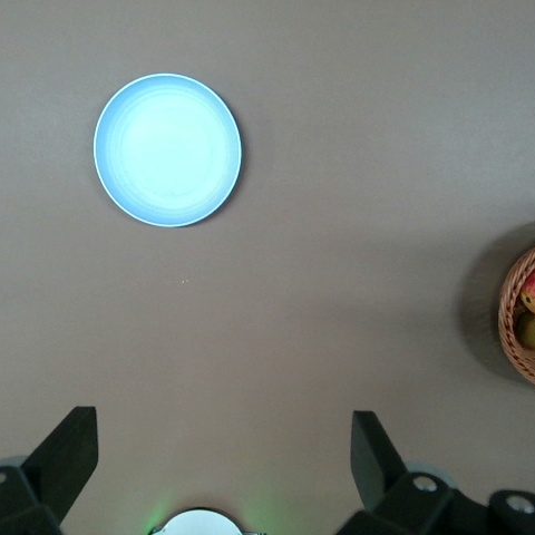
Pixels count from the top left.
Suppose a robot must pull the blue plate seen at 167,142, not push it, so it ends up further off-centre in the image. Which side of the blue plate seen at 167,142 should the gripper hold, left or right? left
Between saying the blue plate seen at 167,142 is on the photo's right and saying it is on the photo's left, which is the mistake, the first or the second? the first
